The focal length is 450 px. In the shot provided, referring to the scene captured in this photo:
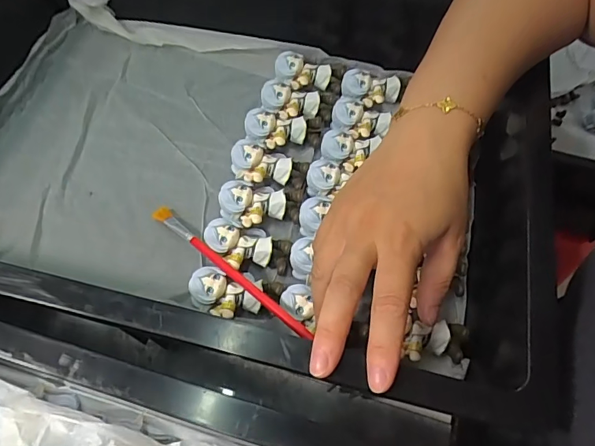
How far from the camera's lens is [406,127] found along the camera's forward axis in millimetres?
263

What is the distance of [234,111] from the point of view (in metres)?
0.41

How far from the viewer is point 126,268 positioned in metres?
0.33

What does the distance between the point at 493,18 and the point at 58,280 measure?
0.29 m

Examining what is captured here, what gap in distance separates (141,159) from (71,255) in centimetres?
9.5

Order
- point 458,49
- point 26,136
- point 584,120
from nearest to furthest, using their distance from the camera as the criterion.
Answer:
point 458,49
point 26,136
point 584,120

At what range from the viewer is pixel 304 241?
1.043 ft

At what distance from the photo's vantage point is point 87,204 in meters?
0.35

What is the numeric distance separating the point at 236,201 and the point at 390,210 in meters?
0.14

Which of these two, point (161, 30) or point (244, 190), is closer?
point (244, 190)

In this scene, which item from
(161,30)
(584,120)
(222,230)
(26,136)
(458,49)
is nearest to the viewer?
(458,49)

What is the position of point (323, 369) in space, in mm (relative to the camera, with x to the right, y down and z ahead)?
(12, 69, 211)

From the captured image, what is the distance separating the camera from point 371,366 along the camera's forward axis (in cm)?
21.2

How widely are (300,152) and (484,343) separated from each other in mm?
206

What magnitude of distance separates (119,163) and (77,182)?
36 millimetres

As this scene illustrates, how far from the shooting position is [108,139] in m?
0.38

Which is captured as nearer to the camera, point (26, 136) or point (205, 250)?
point (205, 250)

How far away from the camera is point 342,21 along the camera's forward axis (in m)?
0.41

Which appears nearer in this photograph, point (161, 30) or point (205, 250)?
point (205, 250)

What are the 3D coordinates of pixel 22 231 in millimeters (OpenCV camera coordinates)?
(-208, 6, 338)

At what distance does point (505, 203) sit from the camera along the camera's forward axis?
0.35 metres

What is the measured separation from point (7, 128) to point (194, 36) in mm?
180

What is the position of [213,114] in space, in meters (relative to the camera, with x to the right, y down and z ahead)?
(-0.075, -0.097, 0.397)
